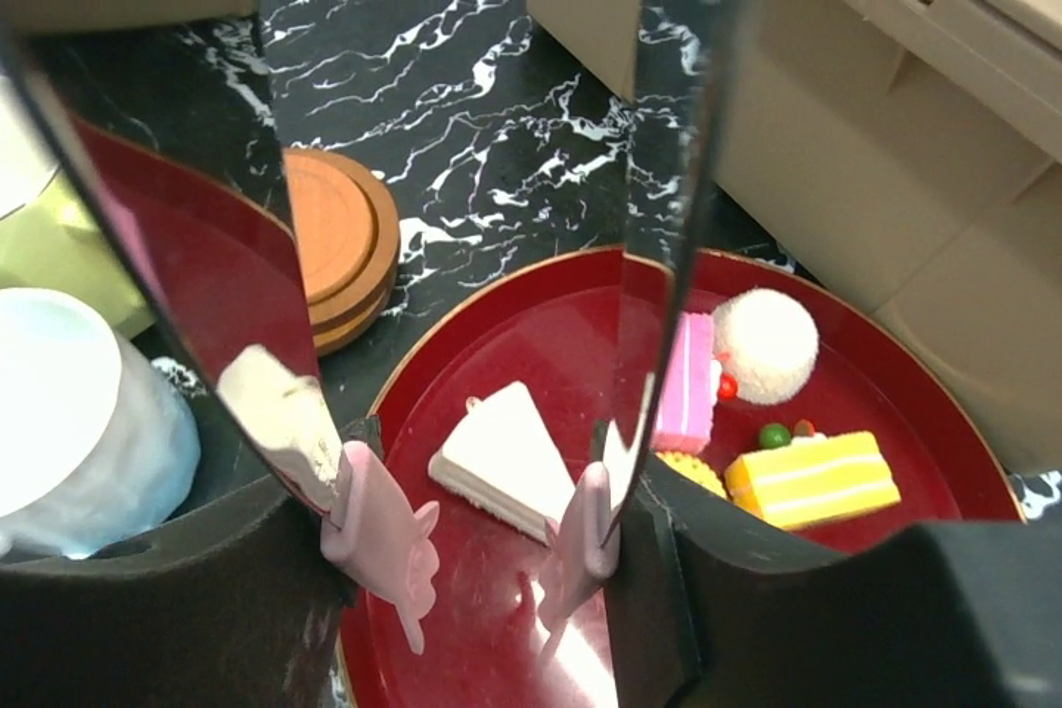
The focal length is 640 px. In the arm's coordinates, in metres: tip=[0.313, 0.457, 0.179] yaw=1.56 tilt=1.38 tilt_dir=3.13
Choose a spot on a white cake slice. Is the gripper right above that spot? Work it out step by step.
White cake slice: at (497, 463)
Going straight down, the gripper lands at: (484, 566)
Offset right in the image ≈ 0.006 m
Offset up in the image ≈ 0.031 m
Image right, in the arm's axes = (cos(yaw), sin(yaw)) = (cos(1.56), sin(1.56)) = (0.011, 1.000)
Image up, in the arm's axes = (-sin(yaw), cos(yaw)) = (-1.000, 0.011)
Move = offset right · image right + offset up · image up = 0.006 · (0.011, 1.000) + 0.031 · (-1.000, 0.011) = (-0.031, 0.006) m
New position = tip + move = (0.313, 0.457) + (-0.031, 0.006) = (0.282, 0.463) m
Distance to move = √((-0.031)² + 0.006²) = 0.032 m
Lined up (within 0.02 m)? 0.032 ≥ 0.02, so no
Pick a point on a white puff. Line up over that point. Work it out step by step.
White puff: at (763, 323)
Going straight down, the gripper lands at: (484, 566)
Offset right in the image ≈ 0.134 m
Offset up in the image ≈ 0.107 m
Image right, in the arm's axes = (cos(yaw), sin(yaw)) = (cos(1.56), sin(1.56)) = (0.011, 1.000)
Image up, in the arm's axes = (-sin(yaw), cos(yaw)) = (-1.000, 0.011)
Move = offset right · image right + offset up · image up = 0.134 · (0.011, 1.000) + 0.107 · (-1.000, 0.011) = (-0.106, 0.135) m
New position = tip + move = (0.313, 0.457) + (-0.106, 0.135) = (0.207, 0.592) m
Distance to move = √((-0.106)² + 0.135²) = 0.172 m
Lined up before the move (within 0.02 m)? 0.172 ≥ 0.02, so no
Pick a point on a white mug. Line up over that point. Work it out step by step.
White mug: at (46, 446)
Going straight down, the gripper lands at: (484, 566)
Offset right in the image ≈ -0.146 m
Offset up in the image ≈ 0.022 m
Image right, in the arm's axes = (cos(yaw), sin(yaw)) = (cos(1.56), sin(1.56)) = (0.011, 1.000)
Image up, in the arm's axes = (-sin(yaw), cos(yaw)) = (-1.000, 0.011)
Move = offset right · image right + offset up · image up = -0.146 · (0.011, 1.000) + 0.022 · (-1.000, 0.011) = (-0.024, -0.146) m
New position = tip + move = (0.313, 0.457) + (-0.024, -0.146) = (0.289, 0.311) m
Distance to move = √((-0.024)² + (-0.146)²) = 0.148 m
Lined up before the move (within 0.02 m)? 0.148 ≥ 0.02, so no
